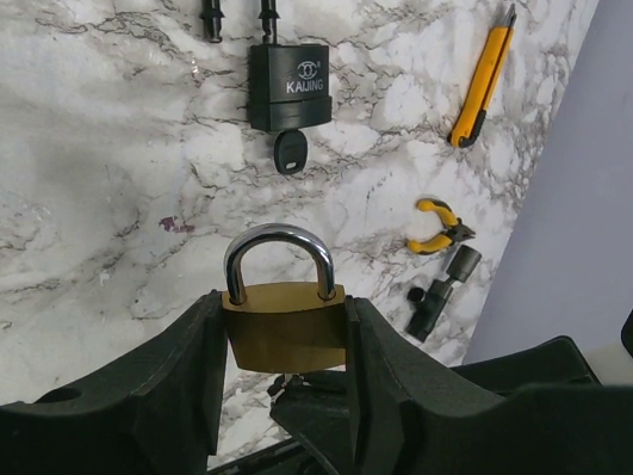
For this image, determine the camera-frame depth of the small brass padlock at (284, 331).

12.9 cm.

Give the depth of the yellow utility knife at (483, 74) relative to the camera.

46.9 cm.

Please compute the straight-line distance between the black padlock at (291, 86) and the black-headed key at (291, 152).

4.3 cm.

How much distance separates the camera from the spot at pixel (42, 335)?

24.2 cm.

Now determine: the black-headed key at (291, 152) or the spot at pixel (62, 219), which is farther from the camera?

The black-headed key at (291, 152).

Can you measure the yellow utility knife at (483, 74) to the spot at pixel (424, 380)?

45.6 cm.

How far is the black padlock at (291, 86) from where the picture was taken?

27.5 cm.

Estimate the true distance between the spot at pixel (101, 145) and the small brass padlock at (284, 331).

16.1 cm.

